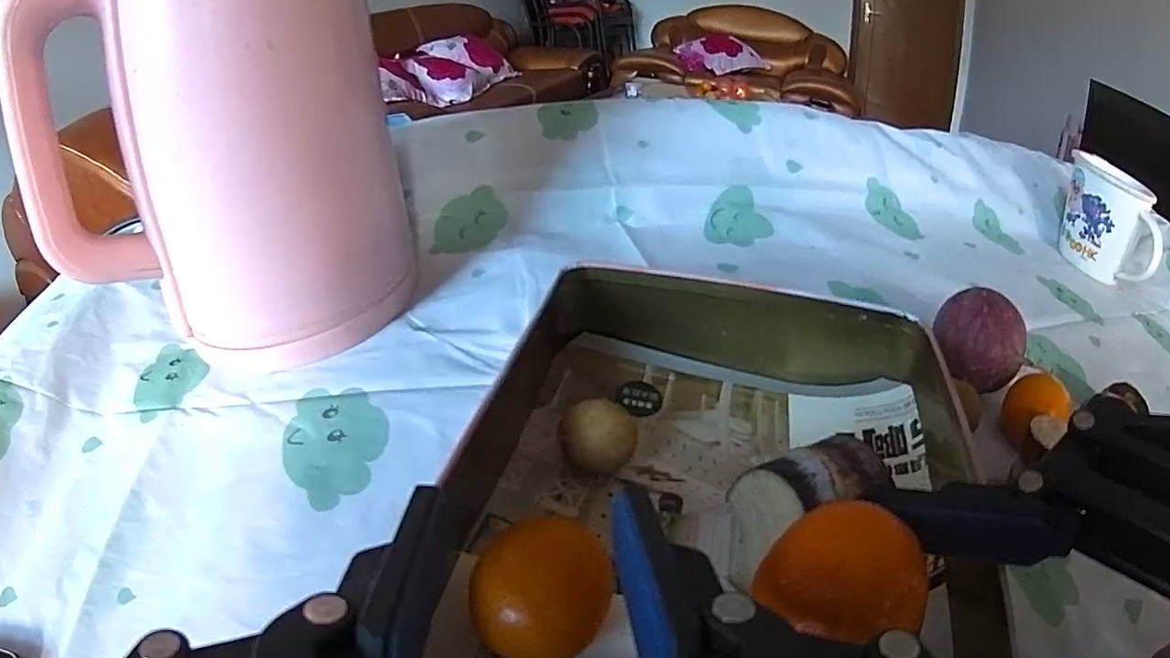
Width of the small tan round fruit at 597,430 please. In centimetres, please.
Approx. 2.6 cm.
which one closer to camera, the purple round fruit at 977,325 or the small orange at 541,592?
The small orange.
From where this photo was taken, how far away is the small tan round fruit at 597,430 (centimetres)?
Approx. 18.2 cm.
Now find how far the small tan round fruit at 597,430 is from the small orange at 541,592. In centimetres, please.
Approx. 6.9 cm.
